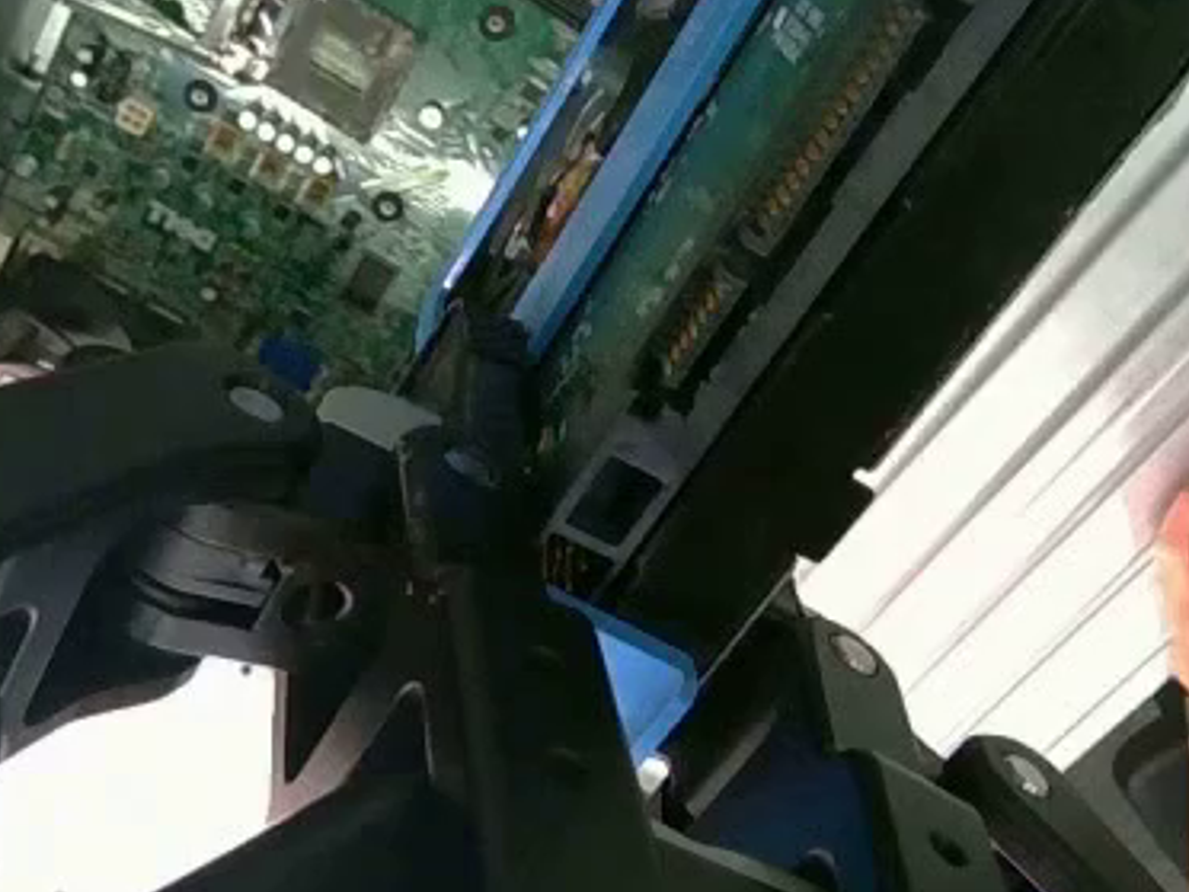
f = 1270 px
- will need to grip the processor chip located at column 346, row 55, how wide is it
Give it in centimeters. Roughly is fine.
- 4 centimeters
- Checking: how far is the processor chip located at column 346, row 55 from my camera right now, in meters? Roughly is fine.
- 0.43 meters
